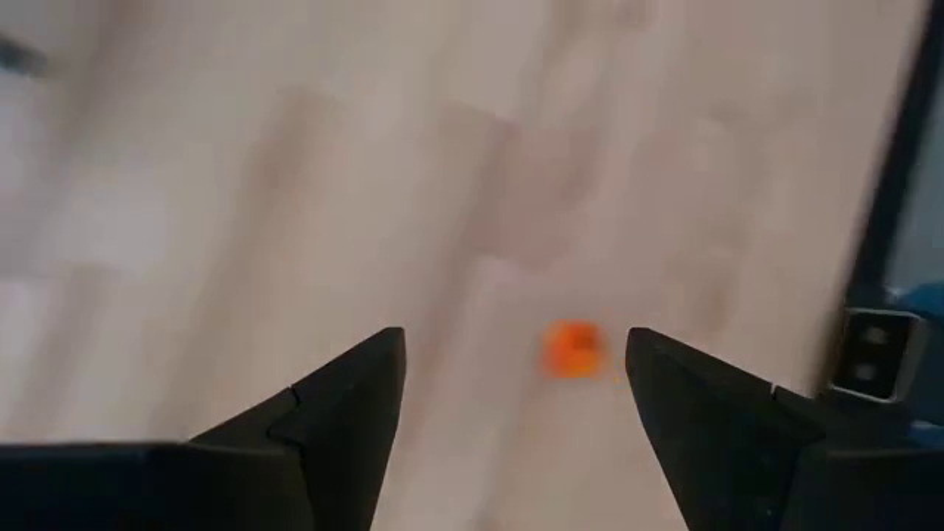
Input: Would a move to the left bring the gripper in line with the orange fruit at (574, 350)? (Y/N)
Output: N.
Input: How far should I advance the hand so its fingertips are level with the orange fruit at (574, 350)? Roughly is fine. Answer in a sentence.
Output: For the fingertips to be even with the orange fruit at (574, 350), the arm must advance 143 millimetres.
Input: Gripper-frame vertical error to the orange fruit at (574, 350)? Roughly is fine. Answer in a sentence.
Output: The TCP, moving up or down in the tool frame to center on the orange fruit at (574, 350), needs to go 80 millimetres down.
